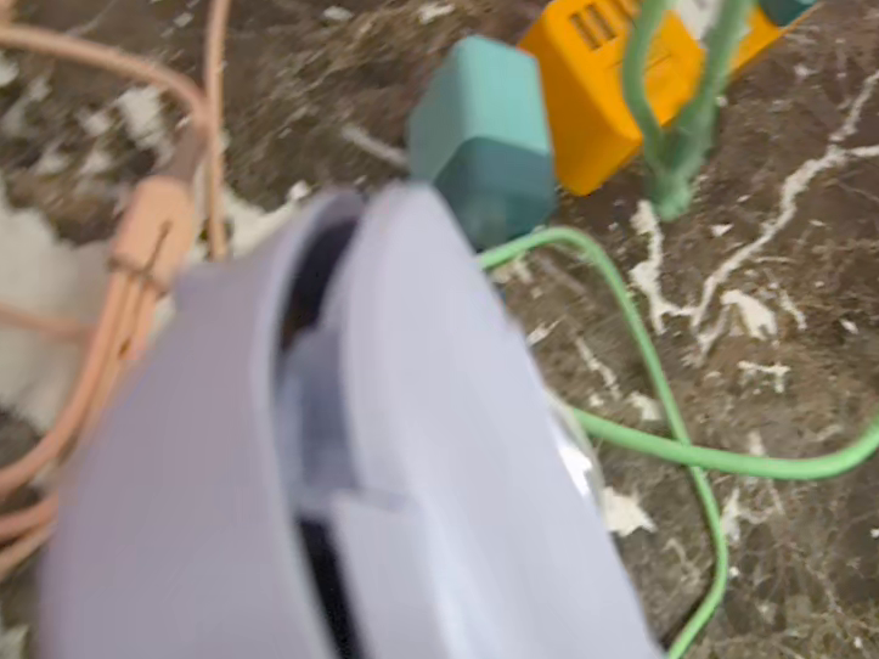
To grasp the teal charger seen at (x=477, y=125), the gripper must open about 41 millimetres.
